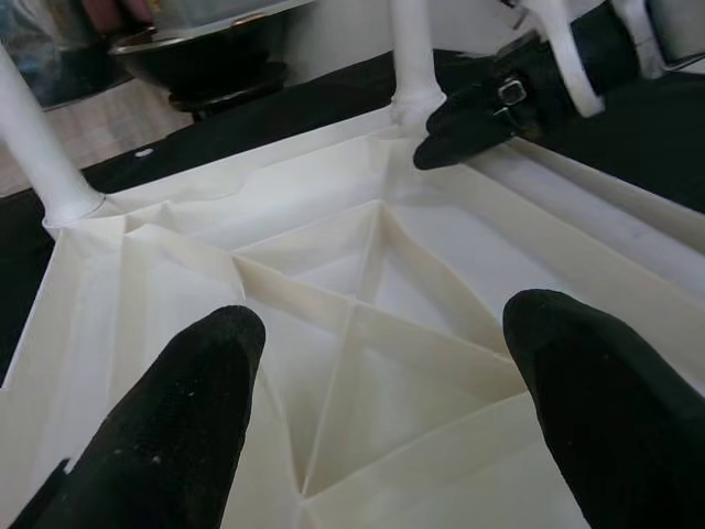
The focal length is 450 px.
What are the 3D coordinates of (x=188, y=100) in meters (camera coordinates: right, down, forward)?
(-0.335, -0.327, 0.893)

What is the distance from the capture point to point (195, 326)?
83mm

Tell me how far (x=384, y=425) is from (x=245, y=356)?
0.124 meters

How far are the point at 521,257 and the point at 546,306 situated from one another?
7.31 inches

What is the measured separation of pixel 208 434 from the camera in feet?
0.232

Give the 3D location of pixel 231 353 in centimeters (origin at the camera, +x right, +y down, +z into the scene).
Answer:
(-2.3, 1.7, 8.3)

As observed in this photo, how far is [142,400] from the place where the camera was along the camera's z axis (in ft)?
0.210

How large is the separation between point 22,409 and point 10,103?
223 millimetres

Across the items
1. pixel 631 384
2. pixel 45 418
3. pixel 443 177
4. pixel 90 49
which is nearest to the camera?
pixel 631 384

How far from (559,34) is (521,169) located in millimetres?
92

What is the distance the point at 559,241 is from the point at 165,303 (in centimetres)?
24.3

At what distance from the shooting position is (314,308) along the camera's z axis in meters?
0.254

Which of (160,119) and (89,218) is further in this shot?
(160,119)

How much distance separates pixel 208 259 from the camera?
0.961 ft

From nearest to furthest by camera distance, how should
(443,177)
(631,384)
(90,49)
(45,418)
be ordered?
(631,384) → (45,418) → (443,177) → (90,49)

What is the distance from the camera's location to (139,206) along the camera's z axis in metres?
0.377

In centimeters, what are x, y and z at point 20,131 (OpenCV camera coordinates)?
(-24.5, -9.7, 32.4)

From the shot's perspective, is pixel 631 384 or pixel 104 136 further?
pixel 104 136

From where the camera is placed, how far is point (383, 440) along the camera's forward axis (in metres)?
0.190

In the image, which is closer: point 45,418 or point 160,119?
point 45,418

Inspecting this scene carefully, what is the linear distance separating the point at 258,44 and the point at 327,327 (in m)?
0.796

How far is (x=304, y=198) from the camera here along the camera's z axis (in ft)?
1.202

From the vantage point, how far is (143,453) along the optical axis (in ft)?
0.188
